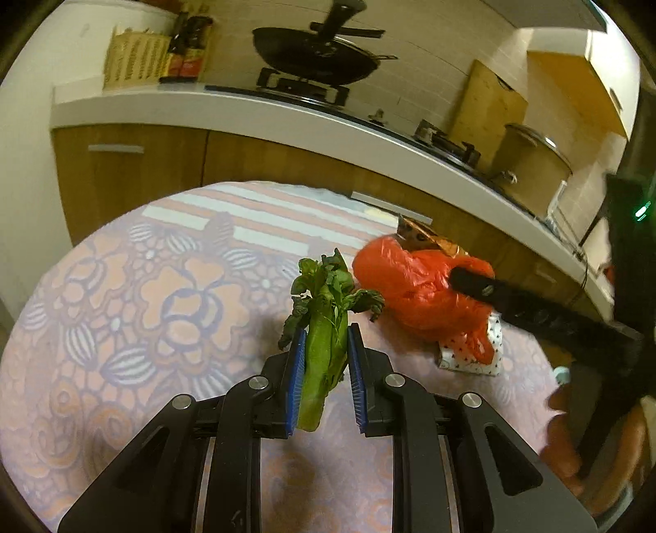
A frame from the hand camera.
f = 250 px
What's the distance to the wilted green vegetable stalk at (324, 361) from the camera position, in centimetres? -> About 10.4cm.
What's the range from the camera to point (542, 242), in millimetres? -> Estimated at 402mm.
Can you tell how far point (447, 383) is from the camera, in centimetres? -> I'd estimate 17.3cm.
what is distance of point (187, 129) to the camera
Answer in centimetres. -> Its depth is about 27.2cm.
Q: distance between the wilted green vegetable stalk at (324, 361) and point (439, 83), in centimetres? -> 98.7cm or so.
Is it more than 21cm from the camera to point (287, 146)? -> Yep.
